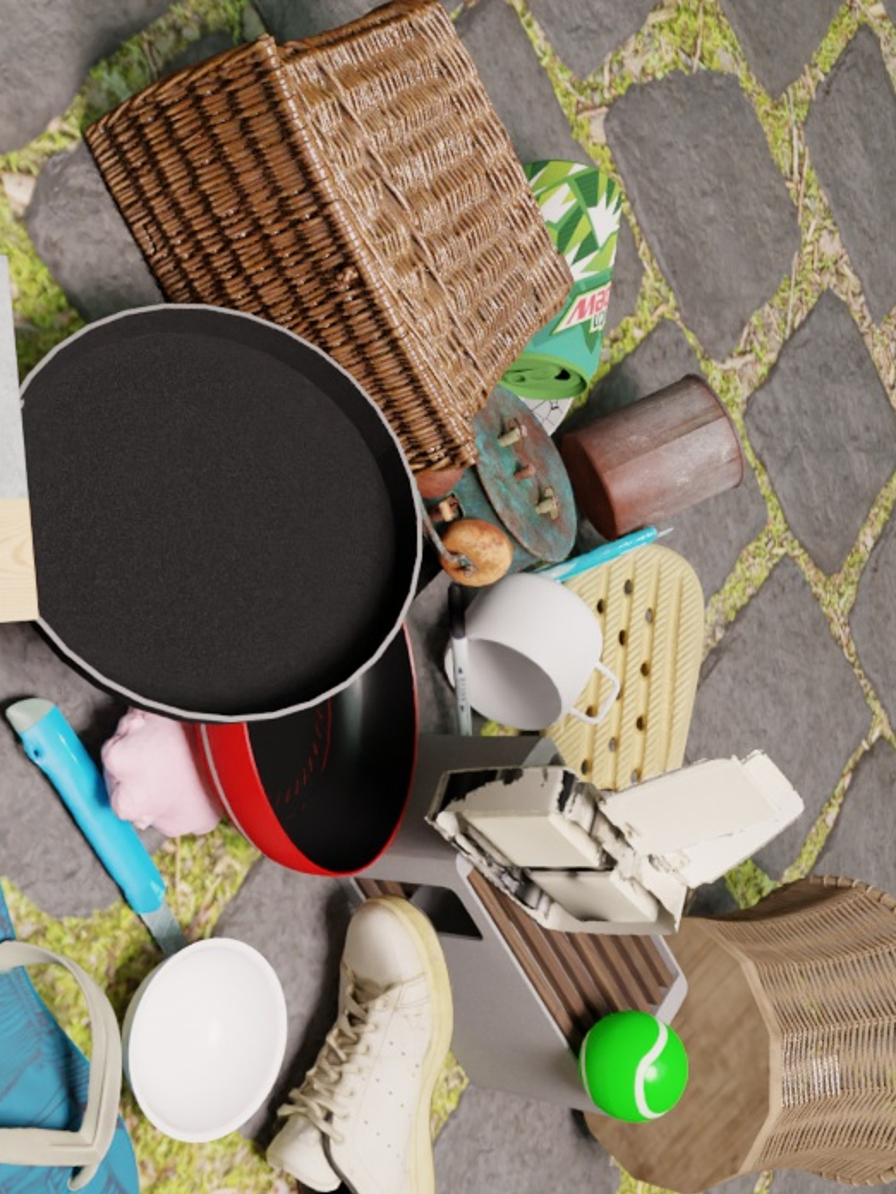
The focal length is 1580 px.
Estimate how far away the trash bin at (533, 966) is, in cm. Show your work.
Edge pixels: (411, 788), (592, 1108)
Actual span parallel to the image plane ≈ 23.8 cm
Span in pixels = √((592 − 411)² + (1108 − 788)²) = 368 px
Depth = focal length × actual span ÷ span in pixels = 1580 × 23.8 ÷ 368 = 102.2 cm
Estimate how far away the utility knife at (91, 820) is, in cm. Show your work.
Edge pixels: (21, 699), (185, 945)
Actual span parallel to the image plane ≈ 16.3 cm
Span in pixels = √((185 − 21)² + (945 − 699)²) = 296 px
Depth = focal length × actual span ÷ span in pixels = 1580 × 16.3 ÷ 296 = 87.0 cm
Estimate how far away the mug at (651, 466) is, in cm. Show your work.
Edge pixels: (574, 497), (732, 422)
Actual span parallel to the image plane ≈ 12.8 cm
Span in pixels = √((732 − 574)² + (497 − 422)²) = 175 px
Depth = focal length × actual span ÷ span in pixels = 1580 × 12.8 ÷ 175 = 115.6 cm
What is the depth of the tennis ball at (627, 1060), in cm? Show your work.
Edge pixels: (632, 1010), (632, 1123)
Actual span parallel to the image plane ≈ 6.8 cm
Span in pixels = 1123 − 1010 = 113 px
Depth = focal length × actual span ÷ span in pixels = 1580 × 6.8 ÷ 113 = 95.1 cm
